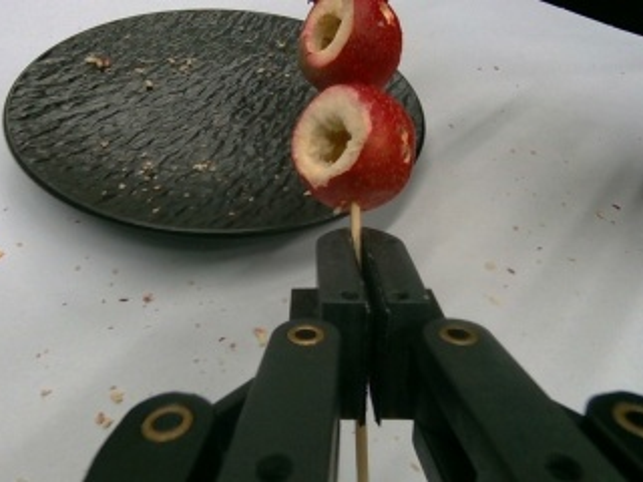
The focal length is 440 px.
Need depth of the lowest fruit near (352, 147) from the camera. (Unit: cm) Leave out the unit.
9.2
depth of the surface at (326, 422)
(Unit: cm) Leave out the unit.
5.3
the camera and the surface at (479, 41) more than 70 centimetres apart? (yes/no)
No
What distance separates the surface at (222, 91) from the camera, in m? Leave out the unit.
0.252
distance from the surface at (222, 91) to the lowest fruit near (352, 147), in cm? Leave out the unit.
18.6
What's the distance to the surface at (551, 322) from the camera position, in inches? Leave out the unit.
7.2
